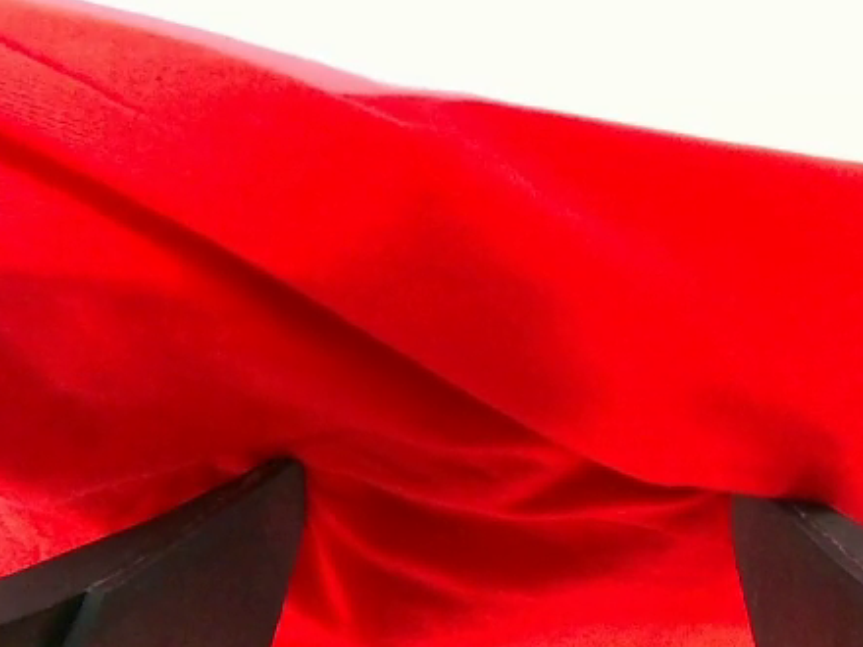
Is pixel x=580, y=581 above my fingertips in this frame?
No.
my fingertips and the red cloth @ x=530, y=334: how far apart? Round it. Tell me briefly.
The distance separating the red cloth @ x=530, y=334 from the fingertips is 4 cm.
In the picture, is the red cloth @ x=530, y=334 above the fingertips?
Yes.
